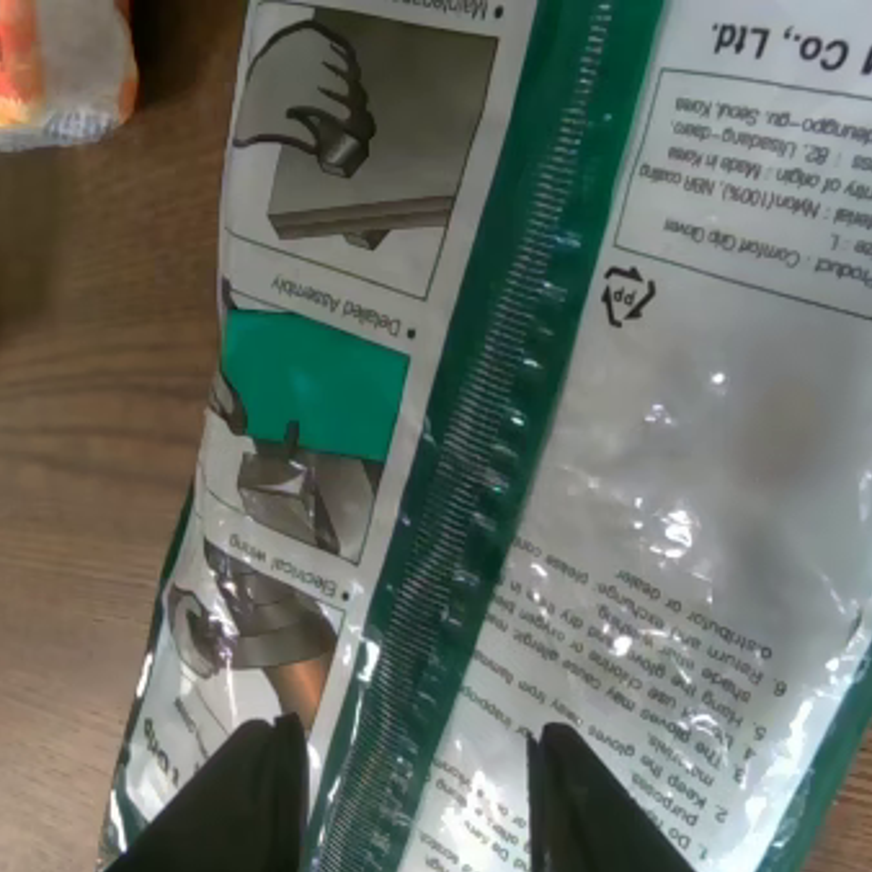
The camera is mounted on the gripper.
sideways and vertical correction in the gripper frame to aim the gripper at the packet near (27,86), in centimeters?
Move 7 cm left and 7 cm up.
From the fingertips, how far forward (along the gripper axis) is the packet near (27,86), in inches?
Approximately 4 in.
